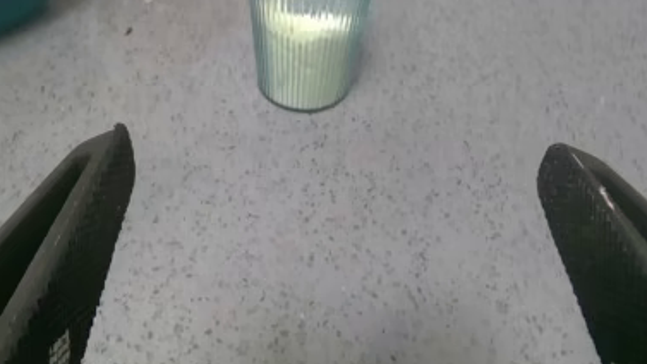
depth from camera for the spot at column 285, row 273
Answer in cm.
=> Its depth is about 32.2 centimeters.
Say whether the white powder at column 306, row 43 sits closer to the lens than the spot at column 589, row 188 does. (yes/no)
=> no
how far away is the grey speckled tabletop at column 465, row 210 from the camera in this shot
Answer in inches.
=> 14.2 inches.
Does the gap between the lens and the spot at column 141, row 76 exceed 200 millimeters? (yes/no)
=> yes
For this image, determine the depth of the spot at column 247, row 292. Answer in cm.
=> It's roughly 31.2 centimeters from the lens.
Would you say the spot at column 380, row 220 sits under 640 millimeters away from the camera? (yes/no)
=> yes
